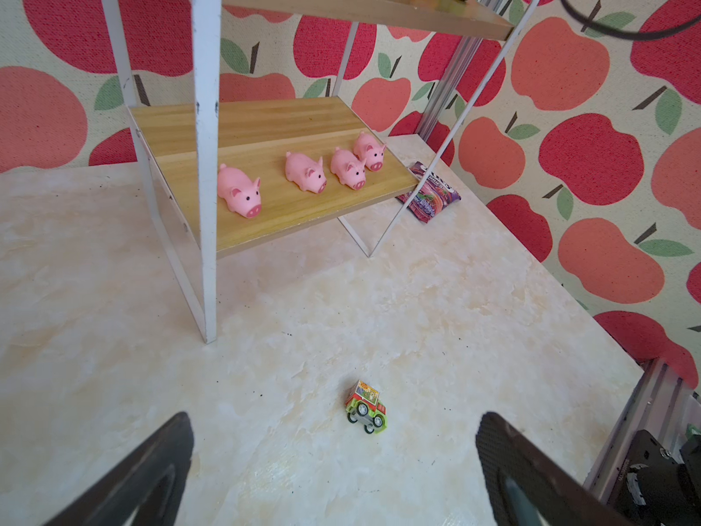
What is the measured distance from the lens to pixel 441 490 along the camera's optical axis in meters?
0.35

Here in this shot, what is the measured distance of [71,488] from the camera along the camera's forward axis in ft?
0.82

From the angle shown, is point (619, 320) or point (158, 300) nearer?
point (158, 300)

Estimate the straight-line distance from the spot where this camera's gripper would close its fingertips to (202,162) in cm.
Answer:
15.2

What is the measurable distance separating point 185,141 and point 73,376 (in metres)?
0.25

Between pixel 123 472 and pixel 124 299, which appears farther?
pixel 124 299

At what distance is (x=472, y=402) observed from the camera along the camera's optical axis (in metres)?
0.43

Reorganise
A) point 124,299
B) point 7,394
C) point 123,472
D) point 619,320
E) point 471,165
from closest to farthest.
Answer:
1. point 123,472
2. point 7,394
3. point 124,299
4. point 619,320
5. point 471,165

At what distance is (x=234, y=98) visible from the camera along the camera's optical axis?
50.5 cm

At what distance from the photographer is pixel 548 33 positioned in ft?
2.02

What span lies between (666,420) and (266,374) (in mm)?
679

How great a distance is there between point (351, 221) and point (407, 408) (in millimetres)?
309

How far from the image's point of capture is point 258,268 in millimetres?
434

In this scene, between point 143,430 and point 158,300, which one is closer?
point 143,430

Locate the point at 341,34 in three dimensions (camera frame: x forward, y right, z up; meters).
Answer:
(0.541, -0.018, 0.399)

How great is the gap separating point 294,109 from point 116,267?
1.001 ft

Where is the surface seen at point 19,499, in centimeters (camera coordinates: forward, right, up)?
(23.6, -27.6, -18.4)

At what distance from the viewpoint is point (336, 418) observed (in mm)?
356

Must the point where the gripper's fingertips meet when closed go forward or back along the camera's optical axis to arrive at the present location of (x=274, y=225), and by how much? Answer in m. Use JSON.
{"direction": "forward", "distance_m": 0.183}

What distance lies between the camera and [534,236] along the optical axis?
74.6 cm

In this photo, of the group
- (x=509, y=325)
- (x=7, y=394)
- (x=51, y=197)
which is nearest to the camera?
(x=7, y=394)

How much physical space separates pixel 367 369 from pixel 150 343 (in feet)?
0.88

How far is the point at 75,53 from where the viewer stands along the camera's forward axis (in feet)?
1.13

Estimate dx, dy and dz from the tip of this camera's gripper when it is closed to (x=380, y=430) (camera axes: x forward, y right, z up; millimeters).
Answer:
(258, 40, -135)

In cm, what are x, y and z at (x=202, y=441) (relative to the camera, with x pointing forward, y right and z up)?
(29.9, -15.3, -17.1)

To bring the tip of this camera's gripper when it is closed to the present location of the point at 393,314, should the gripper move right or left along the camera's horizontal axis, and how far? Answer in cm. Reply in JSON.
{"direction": "right", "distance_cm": 7.1}

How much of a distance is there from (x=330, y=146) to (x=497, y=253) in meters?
0.46
